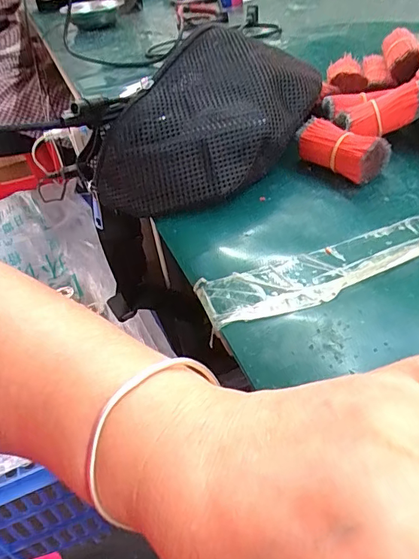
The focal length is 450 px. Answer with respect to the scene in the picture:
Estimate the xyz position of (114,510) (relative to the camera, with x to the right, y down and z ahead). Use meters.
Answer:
(-0.035, 0.085, 0.167)

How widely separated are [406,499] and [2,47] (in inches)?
46.19

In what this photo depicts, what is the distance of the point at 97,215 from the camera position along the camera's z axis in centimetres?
40.3

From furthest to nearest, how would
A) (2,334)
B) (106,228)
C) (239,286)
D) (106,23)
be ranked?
(106,23)
(106,228)
(239,286)
(2,334)

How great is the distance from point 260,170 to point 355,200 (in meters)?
0.08

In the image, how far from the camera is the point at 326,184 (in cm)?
37.6

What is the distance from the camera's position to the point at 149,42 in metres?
0.79

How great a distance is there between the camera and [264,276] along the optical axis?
0.990ft

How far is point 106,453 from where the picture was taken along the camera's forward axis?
164 mm

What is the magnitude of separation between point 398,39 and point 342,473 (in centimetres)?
46.8

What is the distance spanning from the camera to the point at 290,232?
337mm

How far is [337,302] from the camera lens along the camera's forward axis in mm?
276

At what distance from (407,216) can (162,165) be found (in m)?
0.19

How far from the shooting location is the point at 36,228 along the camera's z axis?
2.761 ft

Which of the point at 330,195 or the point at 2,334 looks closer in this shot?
the point at 2,334

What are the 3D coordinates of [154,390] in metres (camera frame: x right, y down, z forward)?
(-0.021, 0.043, 0.175)

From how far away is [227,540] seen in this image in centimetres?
12.9

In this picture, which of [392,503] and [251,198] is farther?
[251,198]

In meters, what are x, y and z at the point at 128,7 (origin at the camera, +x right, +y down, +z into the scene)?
(-0.165, -0.557, 0.934)

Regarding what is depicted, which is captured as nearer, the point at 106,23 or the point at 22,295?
the point at 22,295

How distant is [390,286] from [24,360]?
0.702ft

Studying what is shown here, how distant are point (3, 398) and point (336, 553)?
5.76 inches

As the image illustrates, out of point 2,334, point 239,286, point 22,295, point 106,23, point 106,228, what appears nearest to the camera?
point 2,334
